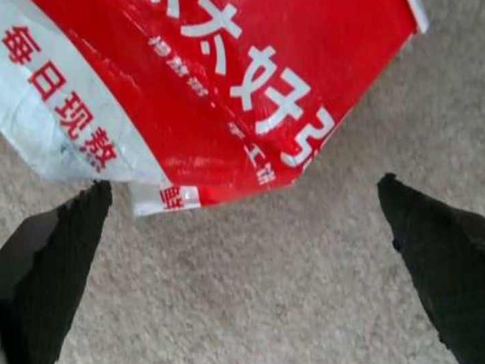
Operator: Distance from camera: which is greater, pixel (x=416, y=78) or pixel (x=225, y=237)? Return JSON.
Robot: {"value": "pixel (x=225, y=237)"}
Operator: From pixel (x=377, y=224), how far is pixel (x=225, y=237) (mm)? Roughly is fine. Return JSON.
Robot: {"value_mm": 66}
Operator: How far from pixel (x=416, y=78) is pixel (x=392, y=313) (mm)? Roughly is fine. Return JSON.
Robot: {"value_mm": 77}
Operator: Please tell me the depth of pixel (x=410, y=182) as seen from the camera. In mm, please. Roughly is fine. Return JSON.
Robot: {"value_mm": 137}
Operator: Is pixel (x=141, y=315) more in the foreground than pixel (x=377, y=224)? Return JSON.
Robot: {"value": false}
